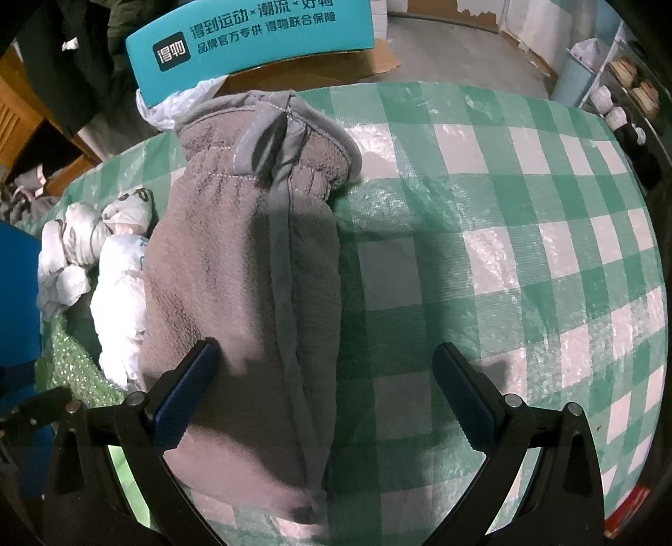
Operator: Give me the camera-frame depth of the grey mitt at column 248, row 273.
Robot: 3.7 inches
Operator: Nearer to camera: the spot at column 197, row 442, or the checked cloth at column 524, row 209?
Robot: the spot at column 197, row 442
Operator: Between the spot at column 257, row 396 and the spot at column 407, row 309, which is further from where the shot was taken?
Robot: the spot at column 407, row 309
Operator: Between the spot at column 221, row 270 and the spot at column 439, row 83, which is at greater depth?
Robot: the spot at column 439, row 83
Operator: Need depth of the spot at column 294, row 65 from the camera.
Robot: 11.0 inches
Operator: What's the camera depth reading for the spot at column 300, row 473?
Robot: 3.4 inches
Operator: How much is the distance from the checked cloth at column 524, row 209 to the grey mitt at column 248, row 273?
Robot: 6.3 inches
